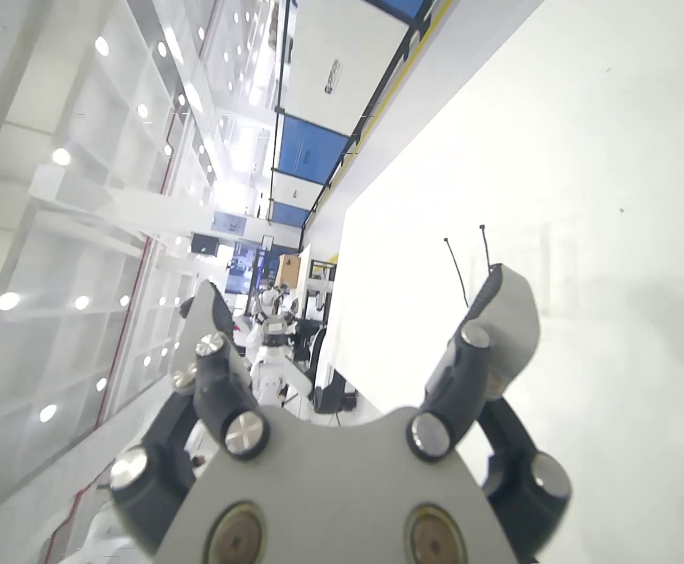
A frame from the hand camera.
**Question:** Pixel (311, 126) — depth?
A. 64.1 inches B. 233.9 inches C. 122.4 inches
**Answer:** C. 122.4 inches

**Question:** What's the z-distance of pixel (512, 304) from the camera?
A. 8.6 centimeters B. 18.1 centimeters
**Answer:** A. 8.6 centimeters

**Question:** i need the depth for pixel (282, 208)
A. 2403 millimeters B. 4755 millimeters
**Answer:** B. 4755 millimeters

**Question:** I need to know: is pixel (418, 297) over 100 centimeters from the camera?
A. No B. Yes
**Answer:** A. No

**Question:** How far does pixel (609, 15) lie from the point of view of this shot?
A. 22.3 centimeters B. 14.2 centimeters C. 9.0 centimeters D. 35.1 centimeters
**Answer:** A. 22.3 centimeters

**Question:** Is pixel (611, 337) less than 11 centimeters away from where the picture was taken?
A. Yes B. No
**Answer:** B. No

